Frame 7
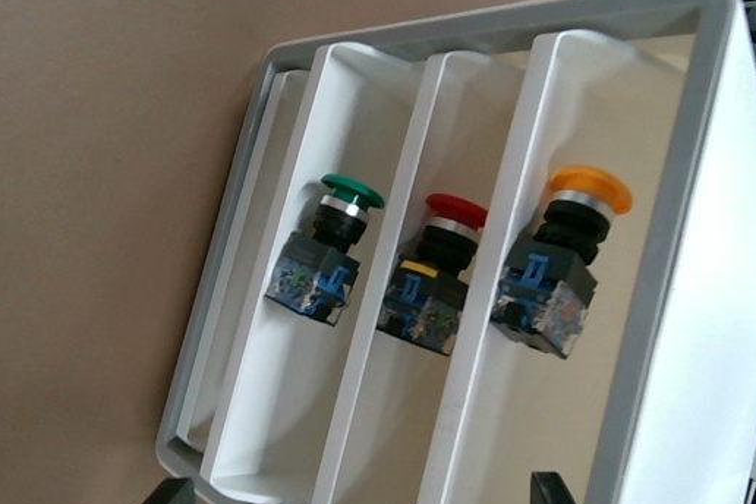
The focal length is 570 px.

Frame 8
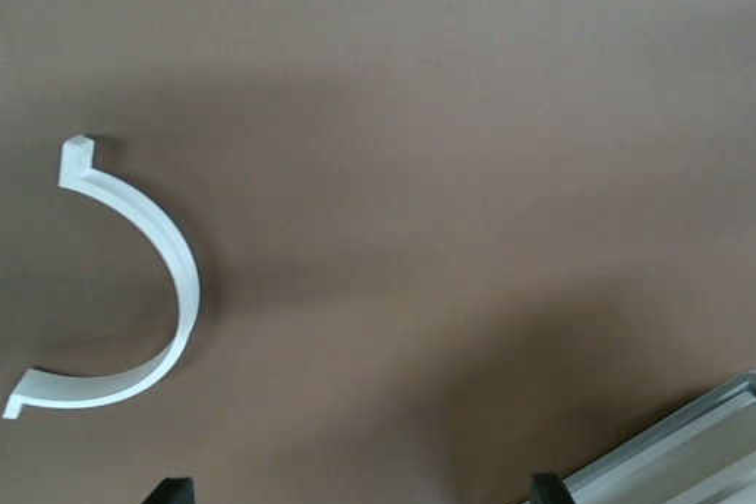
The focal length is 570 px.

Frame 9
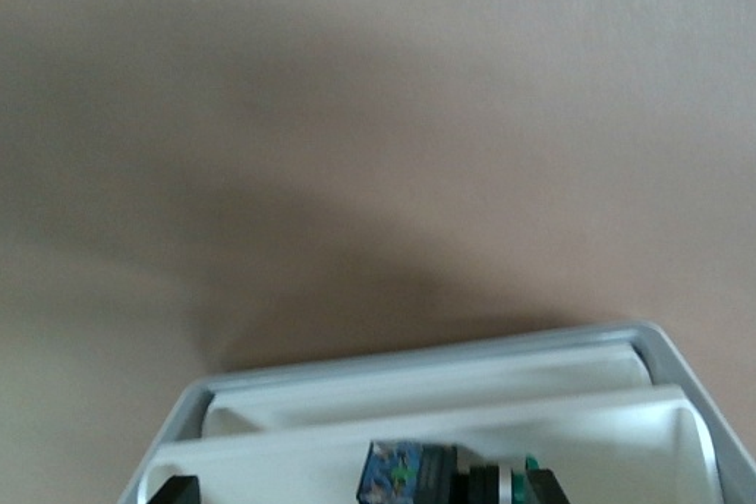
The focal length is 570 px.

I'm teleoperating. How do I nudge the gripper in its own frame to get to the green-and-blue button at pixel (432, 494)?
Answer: Looks like 0.024 m right, 0.041 m down and 0.079 m forward.
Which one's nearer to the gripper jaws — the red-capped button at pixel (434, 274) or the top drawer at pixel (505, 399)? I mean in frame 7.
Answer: The top drawer sits closer.
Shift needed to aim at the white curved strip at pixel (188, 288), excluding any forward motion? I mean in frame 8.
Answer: 0.124 m left and 0.036 m up in the gripper's own frame.
